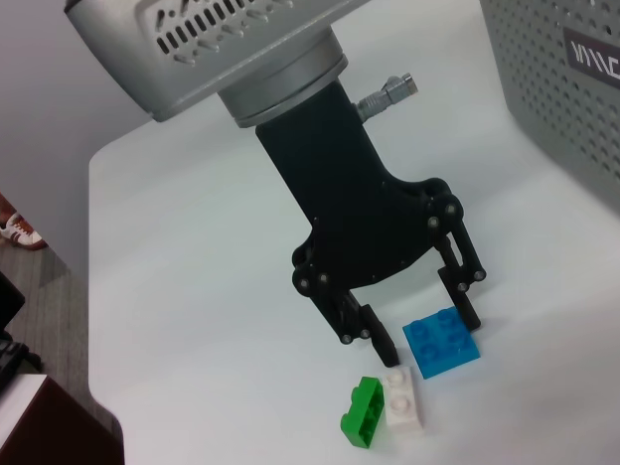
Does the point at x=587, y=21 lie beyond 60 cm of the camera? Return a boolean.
False

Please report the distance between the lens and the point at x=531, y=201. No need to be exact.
38 cm.

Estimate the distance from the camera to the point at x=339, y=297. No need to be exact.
29 cm.

